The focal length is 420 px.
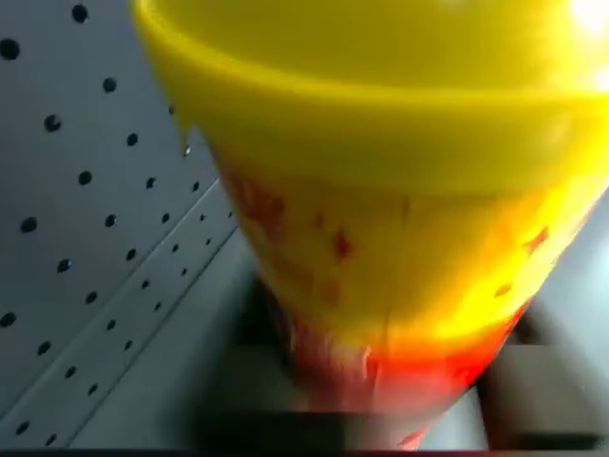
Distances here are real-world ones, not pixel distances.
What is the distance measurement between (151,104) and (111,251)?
0.218ft

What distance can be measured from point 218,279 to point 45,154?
132mm

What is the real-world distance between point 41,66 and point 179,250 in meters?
0.117

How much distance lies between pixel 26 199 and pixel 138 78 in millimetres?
63

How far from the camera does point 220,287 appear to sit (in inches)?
10.19

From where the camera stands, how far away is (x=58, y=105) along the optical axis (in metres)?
0.147

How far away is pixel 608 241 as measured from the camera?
0.878 ft

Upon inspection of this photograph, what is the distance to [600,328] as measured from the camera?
0.229 m

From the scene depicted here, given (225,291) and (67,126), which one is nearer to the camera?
(67,126)

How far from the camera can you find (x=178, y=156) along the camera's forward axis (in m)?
0.212

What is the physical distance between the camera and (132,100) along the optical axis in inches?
6.89

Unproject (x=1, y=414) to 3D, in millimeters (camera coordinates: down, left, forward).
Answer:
(71, 115, 167)

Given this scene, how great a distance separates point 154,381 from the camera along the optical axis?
221 mm

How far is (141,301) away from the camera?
0.720 ft

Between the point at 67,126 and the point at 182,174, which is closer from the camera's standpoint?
the point at 67,126

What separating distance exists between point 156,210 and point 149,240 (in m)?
0.016

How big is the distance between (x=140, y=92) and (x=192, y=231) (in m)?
0.087

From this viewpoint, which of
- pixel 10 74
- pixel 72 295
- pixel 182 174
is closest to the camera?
pixel 10 74

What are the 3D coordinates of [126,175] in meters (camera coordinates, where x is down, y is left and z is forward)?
(-0.022, 0.076, 0.184)

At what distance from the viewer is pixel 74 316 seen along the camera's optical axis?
0.599 ft

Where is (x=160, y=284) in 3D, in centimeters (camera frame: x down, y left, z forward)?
(3.1, 7.7, 22.9)

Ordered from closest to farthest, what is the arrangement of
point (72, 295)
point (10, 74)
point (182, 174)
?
1. point (10, 74)
2. point (72, 295)
3. point (182, 174)

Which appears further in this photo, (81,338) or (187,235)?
(187,235)
